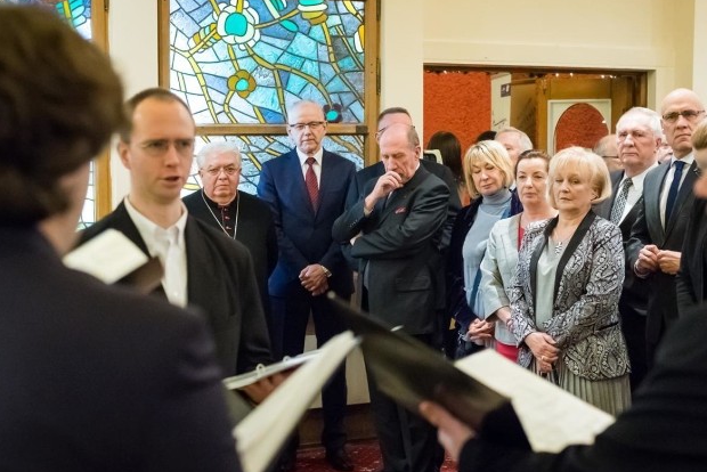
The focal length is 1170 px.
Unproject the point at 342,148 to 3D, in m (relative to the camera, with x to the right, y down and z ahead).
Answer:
(-0.06, -0.48, 6.49)

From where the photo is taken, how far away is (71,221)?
1.20 meters

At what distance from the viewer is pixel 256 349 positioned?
9.18 ft

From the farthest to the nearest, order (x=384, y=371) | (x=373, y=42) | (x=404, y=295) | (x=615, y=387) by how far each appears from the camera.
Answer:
(x=373, y=42) → (x=404, y=295) → (x=615, y=387) → (x=384, y=371)

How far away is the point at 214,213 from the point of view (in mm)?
5392

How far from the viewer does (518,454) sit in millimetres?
1540

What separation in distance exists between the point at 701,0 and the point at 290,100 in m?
2.77

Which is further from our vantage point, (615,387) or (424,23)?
(424,23)

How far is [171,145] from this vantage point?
2748mm

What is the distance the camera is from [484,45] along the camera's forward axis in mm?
7144

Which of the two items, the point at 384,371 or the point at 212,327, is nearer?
the point at 384,371

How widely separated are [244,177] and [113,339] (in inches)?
209

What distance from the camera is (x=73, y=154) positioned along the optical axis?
1.13 m

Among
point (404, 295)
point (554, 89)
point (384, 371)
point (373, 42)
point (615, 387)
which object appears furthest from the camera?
point (554, 89)

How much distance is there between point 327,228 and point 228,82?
1.11 m

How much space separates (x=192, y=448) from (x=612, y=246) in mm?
3241

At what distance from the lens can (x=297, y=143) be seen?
588 centimetres

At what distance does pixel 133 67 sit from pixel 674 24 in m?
3.55

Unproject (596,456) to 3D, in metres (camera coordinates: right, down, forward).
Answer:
(0.30, 0.27, 1.42)

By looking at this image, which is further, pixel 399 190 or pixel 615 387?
pixel 399 190

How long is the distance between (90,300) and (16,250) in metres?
0.09

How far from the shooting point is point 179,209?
2745mm

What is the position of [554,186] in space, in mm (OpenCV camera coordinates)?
(728, -179, 4238)
